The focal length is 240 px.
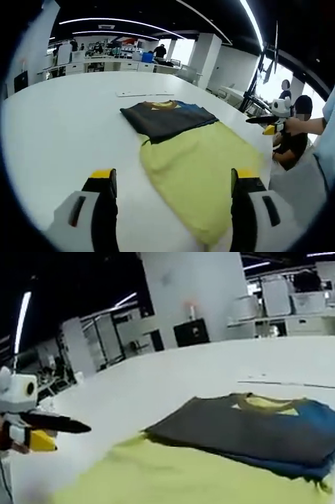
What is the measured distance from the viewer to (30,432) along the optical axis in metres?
0.304

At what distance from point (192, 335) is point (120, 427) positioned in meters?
2.456

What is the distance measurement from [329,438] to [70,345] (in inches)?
251.46

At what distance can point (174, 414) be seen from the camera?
466 millimetres

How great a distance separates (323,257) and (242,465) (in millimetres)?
7035

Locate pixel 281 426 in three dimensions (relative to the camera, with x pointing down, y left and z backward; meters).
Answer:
(0.065, -0.158, -0.302)

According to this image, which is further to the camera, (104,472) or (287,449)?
(104,472)

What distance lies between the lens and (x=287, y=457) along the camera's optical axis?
0.229 m

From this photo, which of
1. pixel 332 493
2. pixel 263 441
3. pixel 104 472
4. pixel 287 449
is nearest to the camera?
pixel 332 493

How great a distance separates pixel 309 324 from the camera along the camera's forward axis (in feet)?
6.543

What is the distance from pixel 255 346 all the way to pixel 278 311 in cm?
162.7

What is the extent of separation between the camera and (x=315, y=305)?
199.9 cm

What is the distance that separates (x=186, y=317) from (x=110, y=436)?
9.140ft

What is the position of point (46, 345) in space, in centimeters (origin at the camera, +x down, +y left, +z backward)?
(-98.4, 313.9, -563.9)

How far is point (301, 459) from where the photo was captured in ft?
0.701

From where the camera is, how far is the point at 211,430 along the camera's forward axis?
1.180 feet

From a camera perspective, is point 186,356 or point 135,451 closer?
point 135,451

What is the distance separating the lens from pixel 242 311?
2.625 meters

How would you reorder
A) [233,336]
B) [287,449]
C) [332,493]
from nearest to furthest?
1. [332,493]
2. [287,449]
3. [233,336]

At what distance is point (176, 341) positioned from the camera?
10.171 feet

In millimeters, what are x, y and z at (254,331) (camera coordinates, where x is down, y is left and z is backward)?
(-652, -1111, -3039)

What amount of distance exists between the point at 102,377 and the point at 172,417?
1.132 meters

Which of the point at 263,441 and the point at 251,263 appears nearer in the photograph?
the point at 263,441
